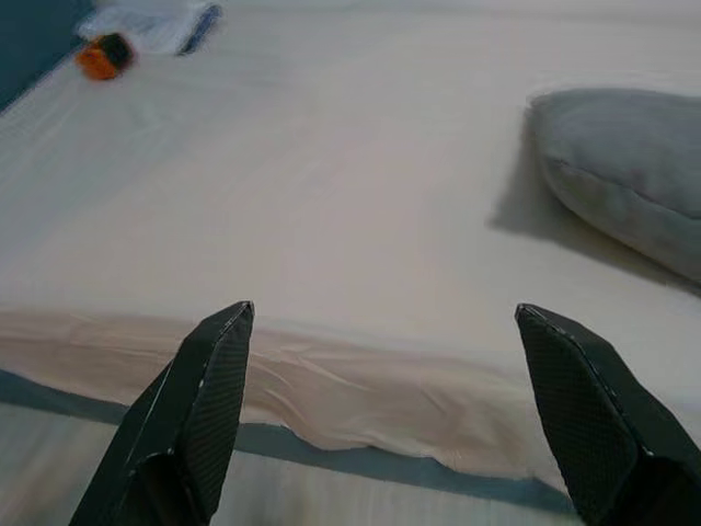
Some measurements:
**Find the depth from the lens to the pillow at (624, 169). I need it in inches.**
The pillow at (624, 169) sits about 14.6 in away.

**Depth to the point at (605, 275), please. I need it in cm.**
Its depth is about 45.5 cm.

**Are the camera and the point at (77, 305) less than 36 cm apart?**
Nope.

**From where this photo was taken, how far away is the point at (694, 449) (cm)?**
Roughly 6.6 cm.

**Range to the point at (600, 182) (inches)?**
The camera is 14.8 in from the point at (600, 182).

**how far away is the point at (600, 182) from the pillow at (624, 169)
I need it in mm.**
~21 mm

